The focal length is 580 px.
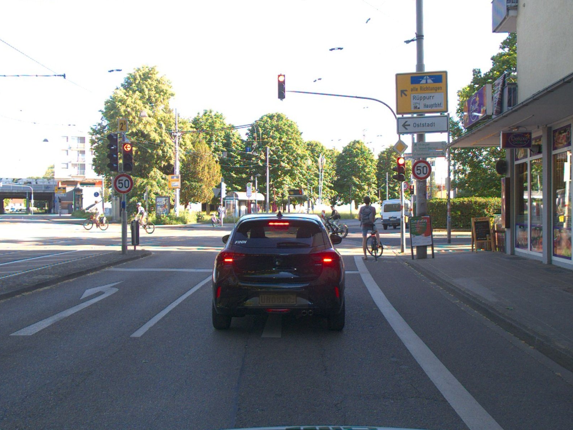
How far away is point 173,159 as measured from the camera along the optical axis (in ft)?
194

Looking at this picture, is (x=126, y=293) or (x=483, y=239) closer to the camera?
(x=126, y=293)

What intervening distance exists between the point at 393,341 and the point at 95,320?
4.06 m

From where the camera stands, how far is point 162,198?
5628 cm

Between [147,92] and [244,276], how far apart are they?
179 feet

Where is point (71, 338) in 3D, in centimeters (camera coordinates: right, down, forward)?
(-252, 138, 686)

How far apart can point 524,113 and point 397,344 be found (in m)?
7.17

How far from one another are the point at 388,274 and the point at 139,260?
25.0 ft

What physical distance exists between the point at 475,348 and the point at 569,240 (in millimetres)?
7435

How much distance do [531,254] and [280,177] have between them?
62023 mm

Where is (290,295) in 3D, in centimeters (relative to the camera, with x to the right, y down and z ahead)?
(5, 91, 689)

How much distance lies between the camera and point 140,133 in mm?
63794

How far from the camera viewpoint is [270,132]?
2911 inches

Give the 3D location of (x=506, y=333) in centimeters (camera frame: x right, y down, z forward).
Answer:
(279, 143, 727)

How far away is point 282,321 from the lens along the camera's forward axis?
751 cm

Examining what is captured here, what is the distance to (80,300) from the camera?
31.8 ft

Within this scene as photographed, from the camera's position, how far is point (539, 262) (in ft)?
45.4

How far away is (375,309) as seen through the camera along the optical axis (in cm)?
895

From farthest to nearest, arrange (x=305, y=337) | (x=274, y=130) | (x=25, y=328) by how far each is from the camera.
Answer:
(x=274, y=130) → (x=25, y=328) → (x=305, y=337)

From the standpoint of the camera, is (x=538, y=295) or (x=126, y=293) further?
(x=126, y=293)

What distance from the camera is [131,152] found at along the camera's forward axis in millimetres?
58070

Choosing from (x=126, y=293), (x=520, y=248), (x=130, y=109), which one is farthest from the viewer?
(x=130, y=109)

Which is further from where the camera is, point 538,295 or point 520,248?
point 520,248
